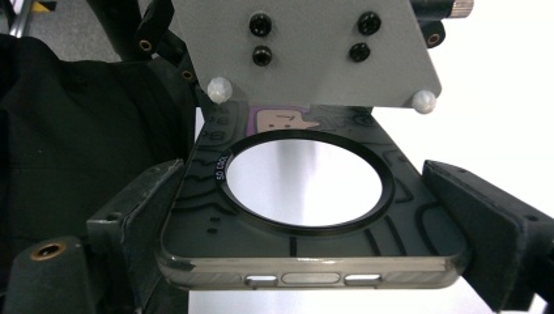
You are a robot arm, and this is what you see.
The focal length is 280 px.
> From where the camera stands, is pixel [73, 200] or pixel [472, 183] closer?
A) pixel [472, 183] B) pixel [73, 200]
A) pixel [472, 183]
> Depth of pixel [437, 295] from the viewer?
A) 9.9 cm B) 20.8 cm C) 4.7 cm
B) 20.8 cm
> Answer this for the image: pixel [401, 189] closer to the camera than pixel [114, 262]?
A) No B) Yes
A) No
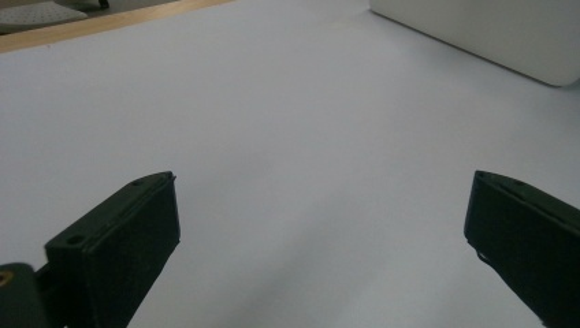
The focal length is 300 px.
> From where the camera stands, is pixel [230, 152] or pixel [297, 286] closer?
A) pixel [297, 286] B) pixel [230, 152]
A) pixel [297, 286]
> Depth of pixel [375, 100] from the viewer?
A) 139.6 cm B) 81.0 cm C) 46.9 cm D) 27.2 cm
D) 27.2 cm
> Answer this for the image: pixel [188, 75] closer to the camera than pixel [107, 286]?
A) No B) Yes
A) No
